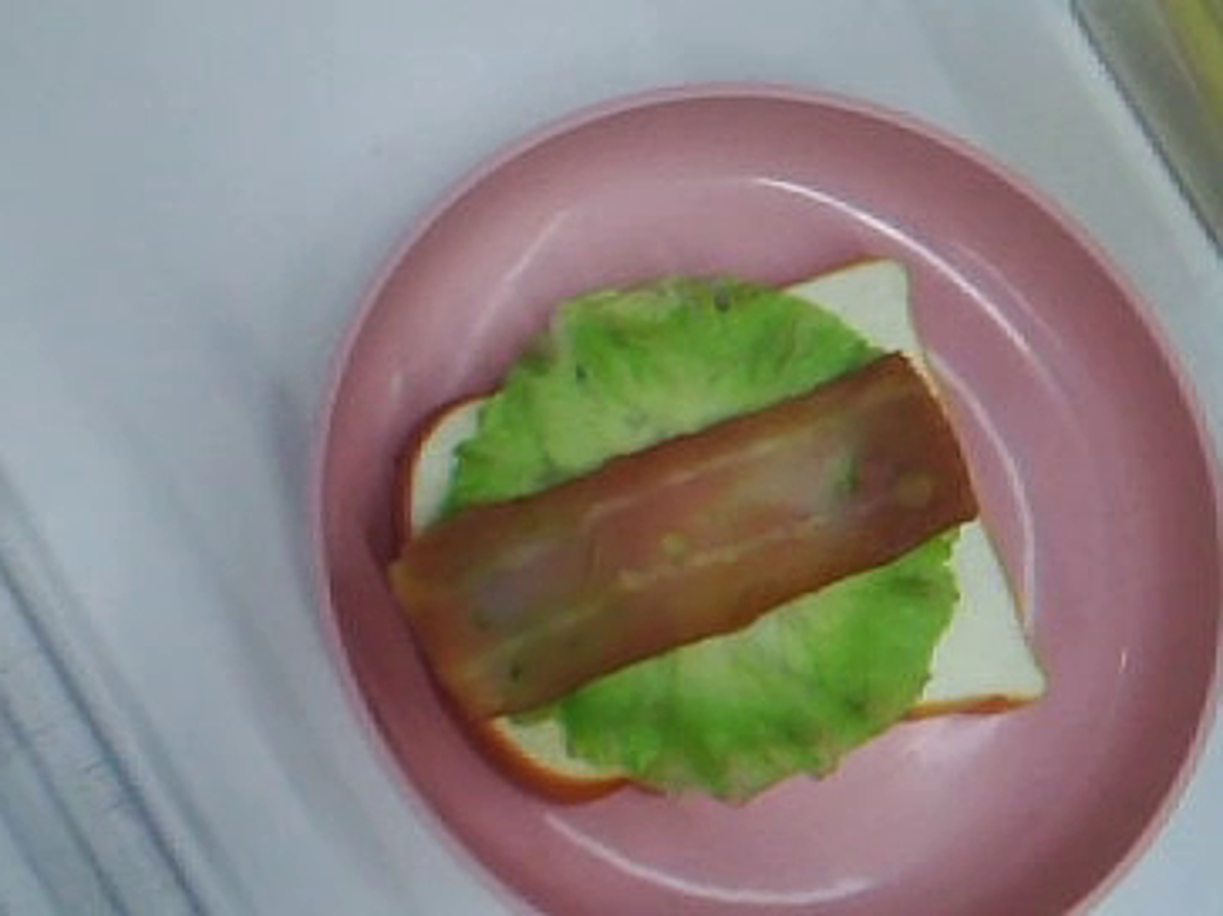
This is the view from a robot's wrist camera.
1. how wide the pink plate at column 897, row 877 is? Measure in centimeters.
approximately 20.8 centimeters
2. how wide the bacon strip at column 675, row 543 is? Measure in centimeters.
approximately 4.2 centimeters
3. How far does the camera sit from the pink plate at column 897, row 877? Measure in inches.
approximately 15.0 inches
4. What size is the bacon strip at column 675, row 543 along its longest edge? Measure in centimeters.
approximately 12.5 centimeters
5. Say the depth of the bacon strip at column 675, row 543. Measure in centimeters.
approximately 35.6 centimeters
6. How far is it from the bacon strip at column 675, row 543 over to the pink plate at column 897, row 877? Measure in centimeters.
approximately 9.5 centimeters
